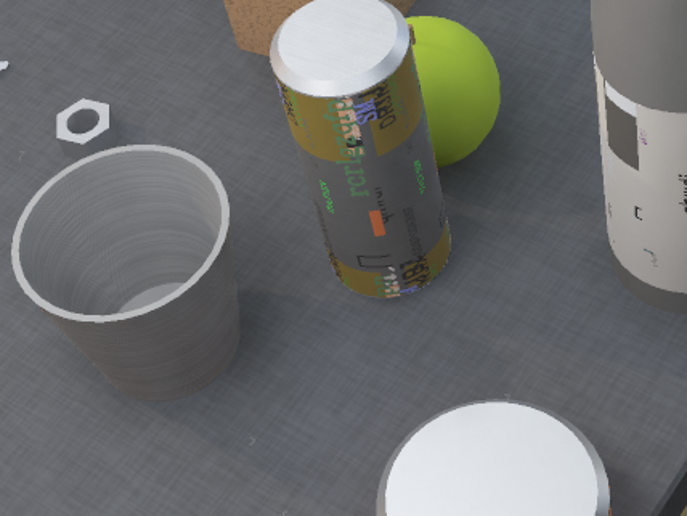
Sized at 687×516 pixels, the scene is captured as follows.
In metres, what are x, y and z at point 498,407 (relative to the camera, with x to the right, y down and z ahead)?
(0.058, 0.056, 0.619)

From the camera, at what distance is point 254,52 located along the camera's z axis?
805 millimetres

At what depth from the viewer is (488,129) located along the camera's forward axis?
2.363 feet

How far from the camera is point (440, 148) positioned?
70.7 cm

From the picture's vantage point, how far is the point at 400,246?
67.1 cm

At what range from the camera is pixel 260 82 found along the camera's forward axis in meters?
0.79

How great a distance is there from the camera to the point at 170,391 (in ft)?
2.24

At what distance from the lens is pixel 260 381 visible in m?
0.69

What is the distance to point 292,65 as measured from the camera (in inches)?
23.87

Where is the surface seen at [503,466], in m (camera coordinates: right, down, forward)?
(0.058, 0.076, 0.603)

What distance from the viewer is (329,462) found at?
658 millimetres
